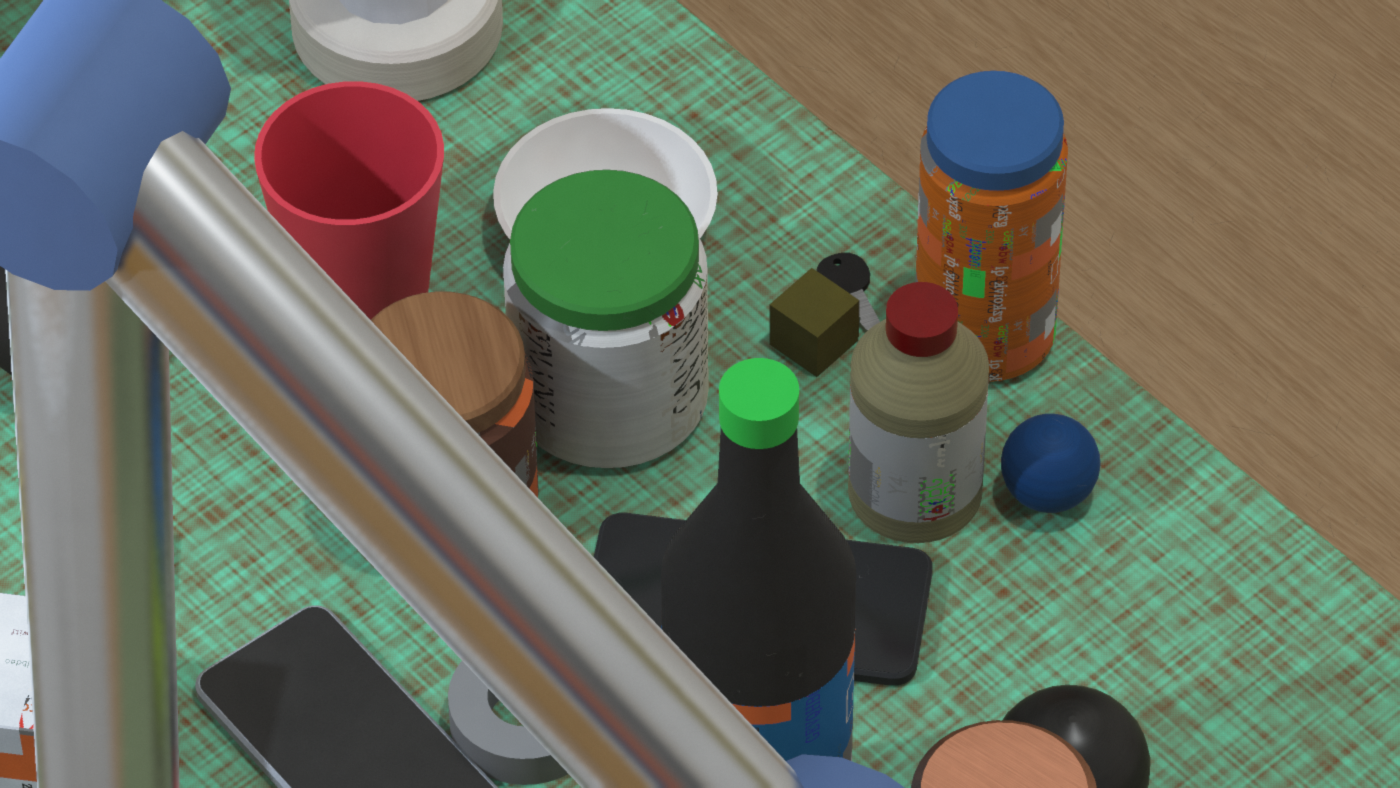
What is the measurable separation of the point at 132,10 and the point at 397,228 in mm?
620

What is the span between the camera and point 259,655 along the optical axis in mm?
2431

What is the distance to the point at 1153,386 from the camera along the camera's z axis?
3645 millimetres

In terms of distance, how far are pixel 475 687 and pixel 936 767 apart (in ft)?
0.765

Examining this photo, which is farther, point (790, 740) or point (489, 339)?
point (489, 339)

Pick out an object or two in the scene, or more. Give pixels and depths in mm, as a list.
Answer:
- bottle [917, 419]: 2409 mm

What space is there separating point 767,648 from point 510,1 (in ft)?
1.811

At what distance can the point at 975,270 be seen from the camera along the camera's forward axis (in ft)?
8.087

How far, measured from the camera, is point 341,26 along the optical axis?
2.617m

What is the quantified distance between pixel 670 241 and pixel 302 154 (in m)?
0.183

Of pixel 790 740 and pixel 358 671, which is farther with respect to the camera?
pixel 358 671

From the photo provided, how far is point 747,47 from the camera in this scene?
3826mm

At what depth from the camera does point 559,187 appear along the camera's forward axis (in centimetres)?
245.9

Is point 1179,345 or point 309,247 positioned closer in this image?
point 309,247

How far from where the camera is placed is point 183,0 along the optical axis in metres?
2.675

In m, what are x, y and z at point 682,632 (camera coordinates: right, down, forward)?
(-0.007, 0.092, 2.225)

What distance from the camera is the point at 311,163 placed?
252.3cm

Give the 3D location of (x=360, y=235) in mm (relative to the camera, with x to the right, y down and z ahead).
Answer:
(-145, -68, 2459)
